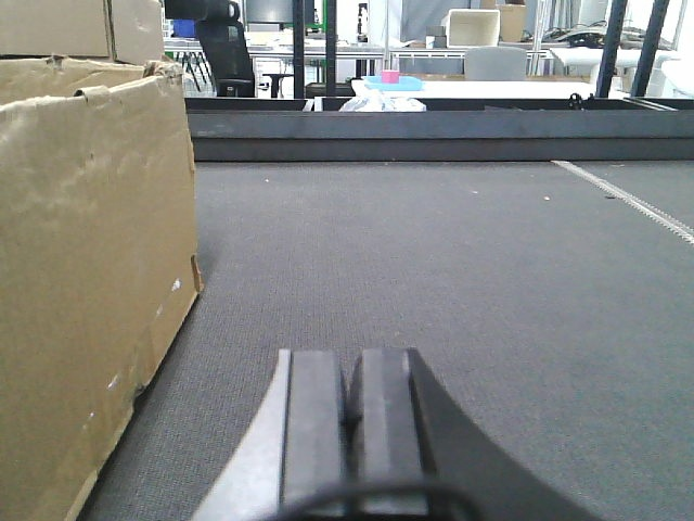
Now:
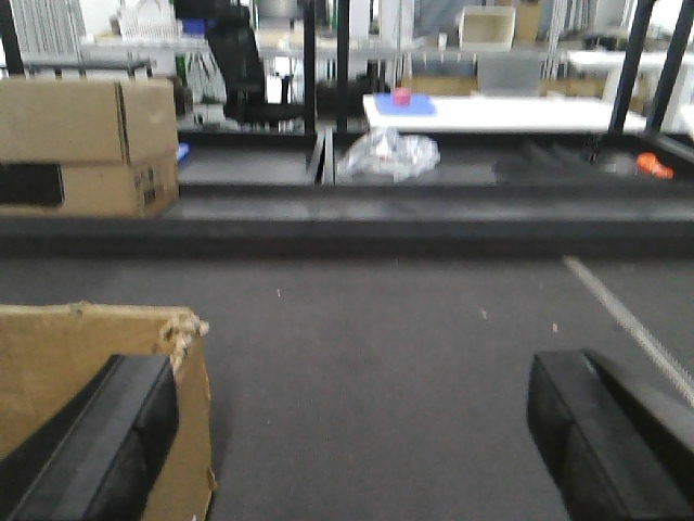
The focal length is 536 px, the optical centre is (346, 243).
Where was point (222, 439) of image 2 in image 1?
[209, 263]
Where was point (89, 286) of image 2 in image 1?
hidden
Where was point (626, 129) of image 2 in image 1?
[611, 96]
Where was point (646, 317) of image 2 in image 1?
[638, 192]
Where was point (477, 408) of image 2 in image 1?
[470, 245]
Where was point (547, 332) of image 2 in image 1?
[538, 201]
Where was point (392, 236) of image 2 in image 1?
[381, 136]
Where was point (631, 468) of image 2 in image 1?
on the gripper
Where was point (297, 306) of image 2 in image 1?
[286, 188]
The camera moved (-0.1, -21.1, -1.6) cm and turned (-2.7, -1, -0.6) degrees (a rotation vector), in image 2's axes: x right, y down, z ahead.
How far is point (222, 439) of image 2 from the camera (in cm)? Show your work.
Same point in image 1: (209, 263)
Lens distortion: small
With the camera's turn undone = (209, 263) rotated by (2.7, 1, 0.6) degrees = (219, 236)
Shift in y = 236 - 439 = -203 px
Pixels from centre = 236 - 243 = -7 px
Depth = (focal length * move down - pixels from centre * move ahead) / shift = (536 * (-21.1) - (-7) * (-1.6)) / (-203) = (-11309.6 - 11.2) / (-203) = -11320.8 / (-203) = 55.8 cm
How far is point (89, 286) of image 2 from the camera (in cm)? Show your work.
Same point in image 1: hidden, so can't triangulate
Estimated depth ~ 84.3 cm
